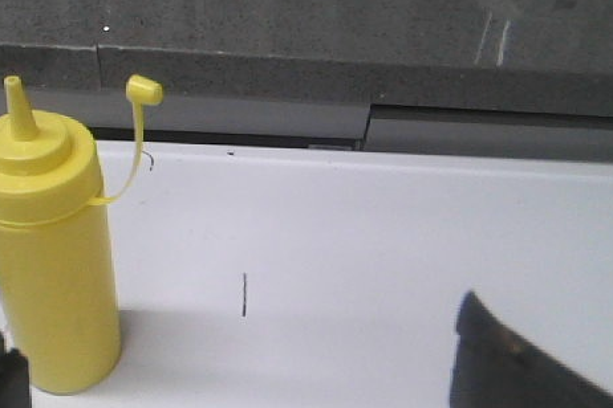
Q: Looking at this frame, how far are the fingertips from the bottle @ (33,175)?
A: 19.7 cm
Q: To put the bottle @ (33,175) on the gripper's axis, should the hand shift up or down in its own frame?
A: down
